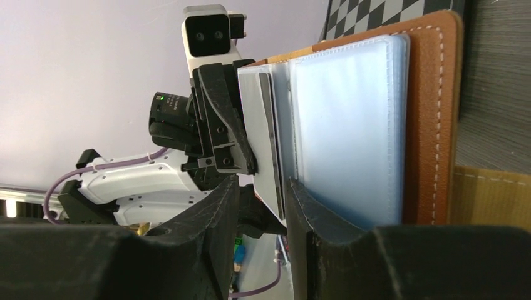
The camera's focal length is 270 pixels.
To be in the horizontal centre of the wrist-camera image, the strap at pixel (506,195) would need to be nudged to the left.
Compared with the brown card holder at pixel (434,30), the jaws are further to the left in the image.
